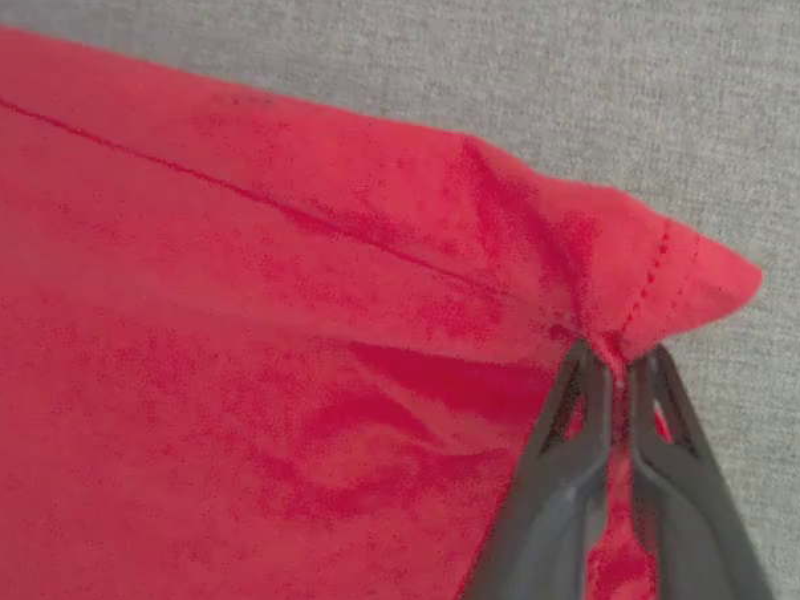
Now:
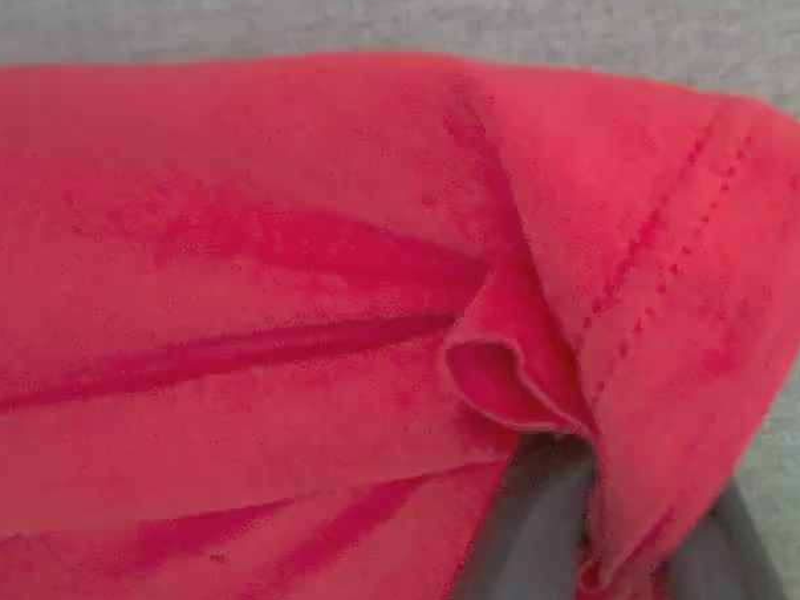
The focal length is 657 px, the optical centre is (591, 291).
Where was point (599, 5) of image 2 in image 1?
out of view
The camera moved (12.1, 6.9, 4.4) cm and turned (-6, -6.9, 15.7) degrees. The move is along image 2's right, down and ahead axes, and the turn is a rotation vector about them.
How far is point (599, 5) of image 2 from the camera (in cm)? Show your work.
In image 1: out of view, so can't triangulate
Depth ≈ 9.7 cm
